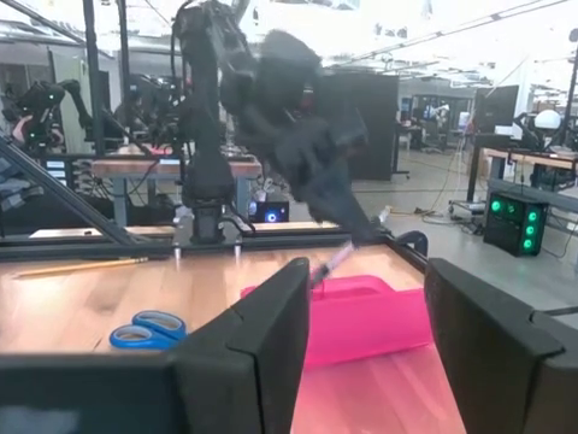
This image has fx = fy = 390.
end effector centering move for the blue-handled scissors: 21.5 cm left, 22.5 cm down
